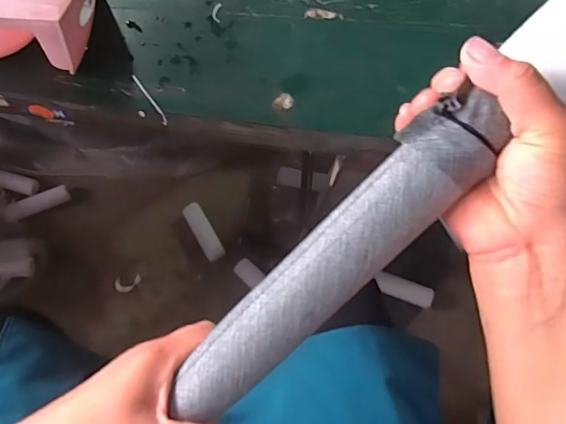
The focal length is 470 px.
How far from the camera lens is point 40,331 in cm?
57.0

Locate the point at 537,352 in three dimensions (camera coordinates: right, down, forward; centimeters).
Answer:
(12.4, 6.8, 27.8)

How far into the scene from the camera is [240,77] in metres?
0.497

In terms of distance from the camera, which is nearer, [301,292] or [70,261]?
[301,292]

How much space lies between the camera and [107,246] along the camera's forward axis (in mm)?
1117

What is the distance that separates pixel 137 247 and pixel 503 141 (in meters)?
0.988

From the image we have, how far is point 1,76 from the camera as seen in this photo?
1.515ft

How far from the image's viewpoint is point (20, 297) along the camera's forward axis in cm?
106.0

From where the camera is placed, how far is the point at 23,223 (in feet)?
3.505

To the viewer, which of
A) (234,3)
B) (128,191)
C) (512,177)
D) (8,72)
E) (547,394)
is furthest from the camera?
(128,191)

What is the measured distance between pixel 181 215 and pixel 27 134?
44.4 centimetres

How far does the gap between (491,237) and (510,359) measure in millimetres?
70

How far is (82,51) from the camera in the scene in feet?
1.541

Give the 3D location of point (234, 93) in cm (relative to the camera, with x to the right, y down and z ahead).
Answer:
(-5.2, -12.6, 48.8)

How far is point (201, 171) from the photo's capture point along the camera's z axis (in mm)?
1189

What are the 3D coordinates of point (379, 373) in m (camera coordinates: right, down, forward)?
(0.091, 0.161, 0.536)

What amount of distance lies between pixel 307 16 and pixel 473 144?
342 mm

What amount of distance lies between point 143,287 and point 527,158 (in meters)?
0.983

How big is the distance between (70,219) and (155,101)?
77.5cm

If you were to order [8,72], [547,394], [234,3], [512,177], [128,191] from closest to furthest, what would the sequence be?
[512,177] → [547,394] → [8,72] → [234,3] → [128,191]

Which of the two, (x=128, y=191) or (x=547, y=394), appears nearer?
(x=547, y=394)

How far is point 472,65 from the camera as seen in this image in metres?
0.251
